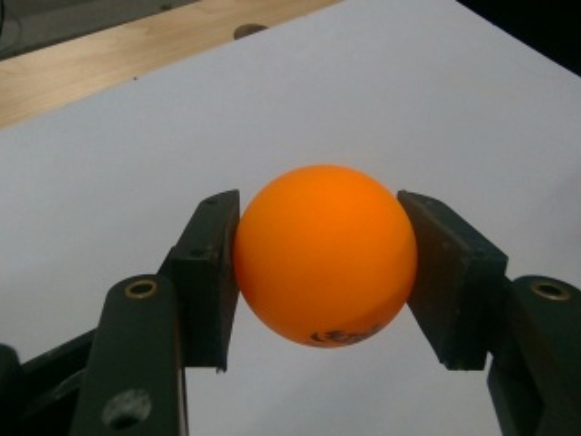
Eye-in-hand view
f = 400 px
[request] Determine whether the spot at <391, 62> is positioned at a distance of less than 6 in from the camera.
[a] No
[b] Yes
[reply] [a]
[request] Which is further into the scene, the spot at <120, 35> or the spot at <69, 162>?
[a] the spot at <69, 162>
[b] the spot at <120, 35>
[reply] [b]
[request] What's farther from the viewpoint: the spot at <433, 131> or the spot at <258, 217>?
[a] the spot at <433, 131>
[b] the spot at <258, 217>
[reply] [a]
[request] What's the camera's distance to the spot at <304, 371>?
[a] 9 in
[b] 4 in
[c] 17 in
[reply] [a]
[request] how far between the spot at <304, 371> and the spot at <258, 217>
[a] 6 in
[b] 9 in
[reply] [a]
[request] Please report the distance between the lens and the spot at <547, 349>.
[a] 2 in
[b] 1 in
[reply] [a]
